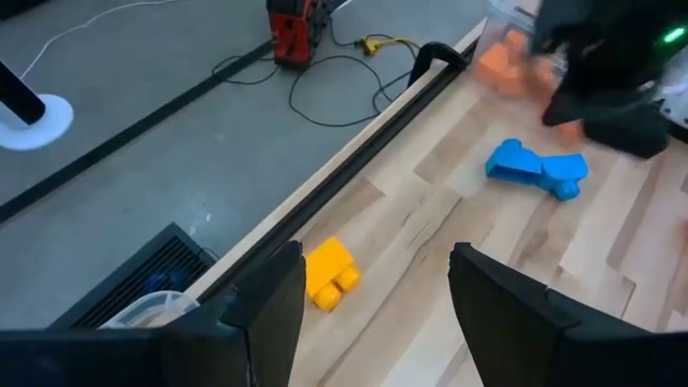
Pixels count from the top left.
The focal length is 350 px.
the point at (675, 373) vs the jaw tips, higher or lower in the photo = lower
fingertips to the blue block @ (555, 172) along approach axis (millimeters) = 350
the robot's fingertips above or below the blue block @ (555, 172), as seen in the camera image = below
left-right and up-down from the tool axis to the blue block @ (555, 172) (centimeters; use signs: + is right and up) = 26.7, -7.2
